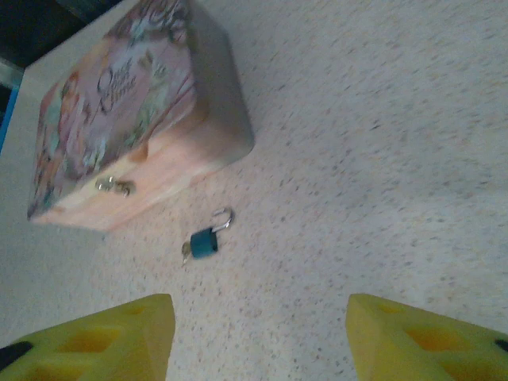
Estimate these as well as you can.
Is the pink tin near (119, 119) still farther away than 10 centimeters along the line the tool tip is pointing? (Y/N) Y
how to center the jaws on the pink tin near (119, 119)? left or right, up or down, how much 12.4 centimeters left / 0.9 centimeters up
Does the key near (186, 252) lie on the left-hand or right-hand side of the gripper? left
How far ahead, along the approach direction, is the padlock near (204, 241) from the gripper fingers? 16.6 centimeters
Looking at the image, how far left or right of the fingertips is the padlock near (204, 241)? 4.8 centimeters left
